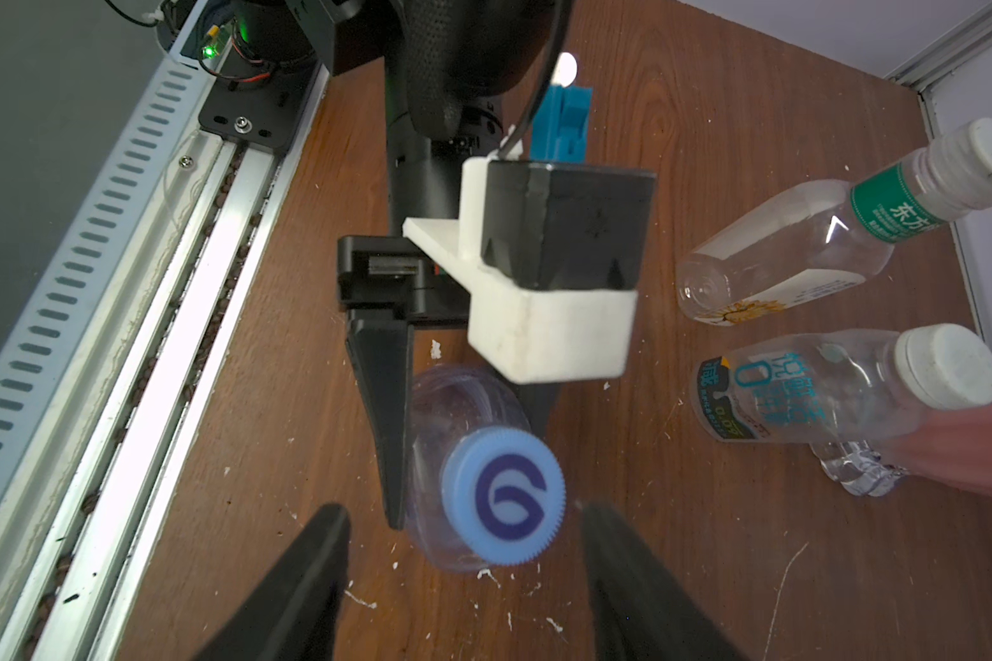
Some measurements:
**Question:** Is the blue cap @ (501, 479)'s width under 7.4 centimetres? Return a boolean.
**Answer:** true

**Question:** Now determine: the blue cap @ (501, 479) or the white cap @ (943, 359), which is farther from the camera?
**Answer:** the white cap

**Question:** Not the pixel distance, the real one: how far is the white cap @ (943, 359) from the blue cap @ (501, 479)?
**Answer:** 27.3 centimetres

